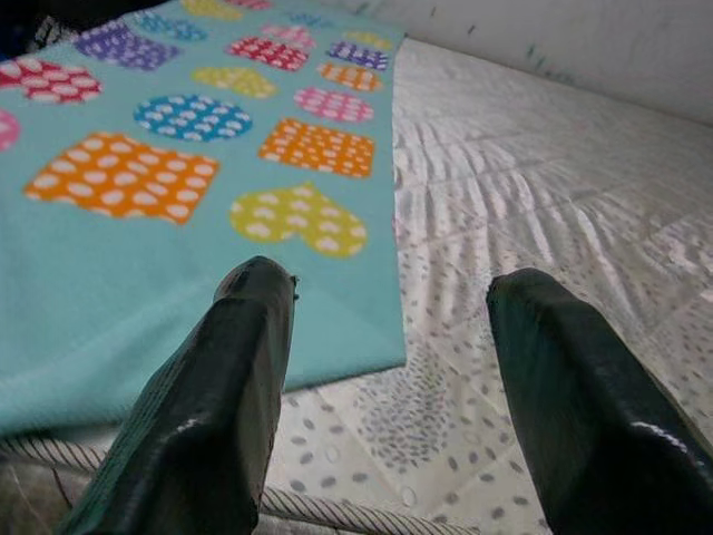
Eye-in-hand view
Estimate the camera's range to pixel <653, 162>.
About 0.900 m.
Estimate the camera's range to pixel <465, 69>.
About 1.151 m.
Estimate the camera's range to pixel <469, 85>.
About 1.033 m.
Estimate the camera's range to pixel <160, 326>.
About 0.281 m.
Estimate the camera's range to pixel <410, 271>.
About 0.416 m.
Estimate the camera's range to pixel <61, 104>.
About 0.505 m.
